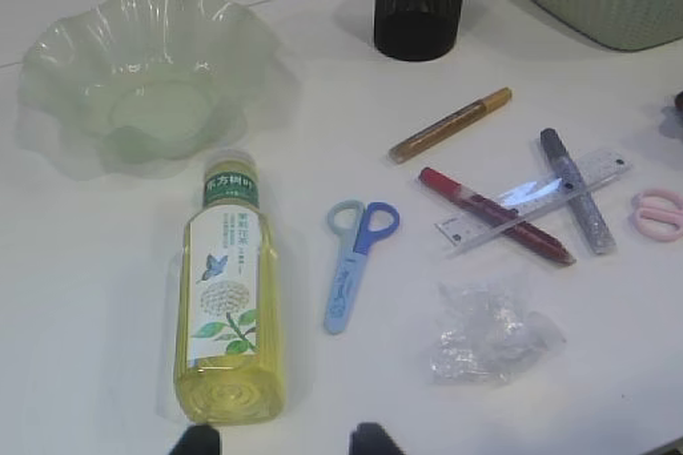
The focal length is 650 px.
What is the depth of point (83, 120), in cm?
57.7
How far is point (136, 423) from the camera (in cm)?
40.1
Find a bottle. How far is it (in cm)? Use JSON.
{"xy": [230, 379], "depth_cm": 35.8}
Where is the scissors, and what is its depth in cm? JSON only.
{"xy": [357, 238], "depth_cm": 47.6}
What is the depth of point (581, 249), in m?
0.465
